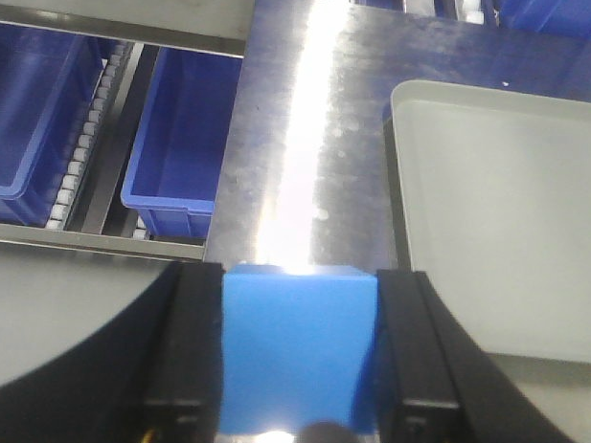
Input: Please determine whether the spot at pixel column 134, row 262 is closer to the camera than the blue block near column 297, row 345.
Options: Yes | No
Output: No
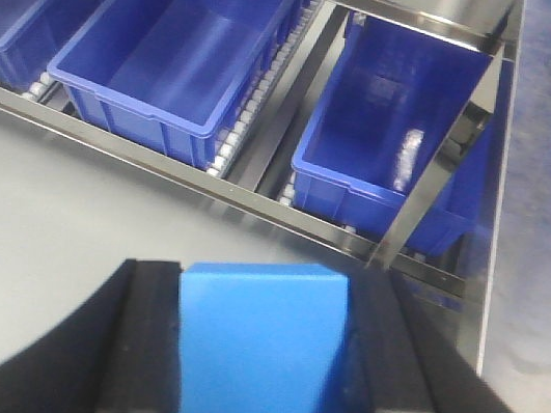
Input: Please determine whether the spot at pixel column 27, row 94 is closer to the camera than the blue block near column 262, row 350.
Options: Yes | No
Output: No
